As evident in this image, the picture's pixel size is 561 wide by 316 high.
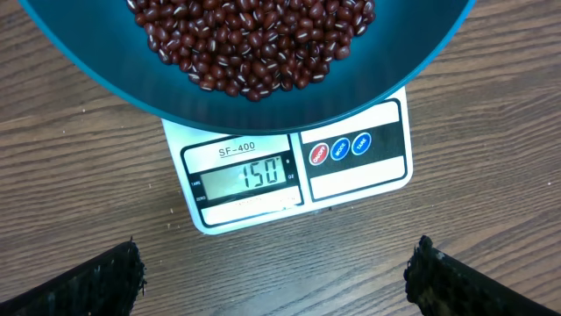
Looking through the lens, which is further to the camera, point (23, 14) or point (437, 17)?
point (23, 14)

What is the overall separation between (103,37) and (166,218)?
0.125 meters

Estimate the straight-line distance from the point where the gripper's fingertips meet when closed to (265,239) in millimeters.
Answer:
115

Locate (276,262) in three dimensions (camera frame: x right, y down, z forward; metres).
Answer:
(-0.004, 0.076, 0.209)

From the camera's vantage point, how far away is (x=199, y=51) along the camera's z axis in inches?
5.51

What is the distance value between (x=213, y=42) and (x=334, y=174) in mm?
108

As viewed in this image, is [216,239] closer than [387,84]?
No

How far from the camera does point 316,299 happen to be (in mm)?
215

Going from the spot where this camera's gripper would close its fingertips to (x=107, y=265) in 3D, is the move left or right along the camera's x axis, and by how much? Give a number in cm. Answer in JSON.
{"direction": "left", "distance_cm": 4.7}

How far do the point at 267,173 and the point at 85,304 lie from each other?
124mm

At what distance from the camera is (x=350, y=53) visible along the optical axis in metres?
0.151

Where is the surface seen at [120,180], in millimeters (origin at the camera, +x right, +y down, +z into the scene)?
(-111, 15, 194)

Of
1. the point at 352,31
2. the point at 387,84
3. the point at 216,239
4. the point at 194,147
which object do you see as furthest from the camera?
the point at 216,239

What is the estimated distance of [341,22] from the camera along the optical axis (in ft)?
0.486

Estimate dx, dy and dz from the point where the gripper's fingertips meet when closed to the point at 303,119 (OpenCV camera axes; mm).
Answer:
(9, -49, 14)

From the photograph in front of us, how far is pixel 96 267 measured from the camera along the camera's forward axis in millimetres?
74

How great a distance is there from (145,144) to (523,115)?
0.277 metres

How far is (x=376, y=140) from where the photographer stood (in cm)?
18.7

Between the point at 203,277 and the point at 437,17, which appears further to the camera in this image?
the point at 203,277

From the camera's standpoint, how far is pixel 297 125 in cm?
10.4

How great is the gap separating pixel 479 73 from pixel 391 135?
0.292ft

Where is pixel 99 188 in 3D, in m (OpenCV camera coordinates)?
(-0.125, 0.020, 0.193)

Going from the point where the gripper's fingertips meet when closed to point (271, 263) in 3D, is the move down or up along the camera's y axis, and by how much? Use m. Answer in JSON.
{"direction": "down", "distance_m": 0.043}

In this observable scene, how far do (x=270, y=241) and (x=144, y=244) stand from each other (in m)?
0.089

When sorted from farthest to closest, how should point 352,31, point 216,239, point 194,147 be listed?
point 216,239 → point 194,147 → point 352,31

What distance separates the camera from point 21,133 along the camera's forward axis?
0.609 ft

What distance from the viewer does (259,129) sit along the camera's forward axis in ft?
0.328
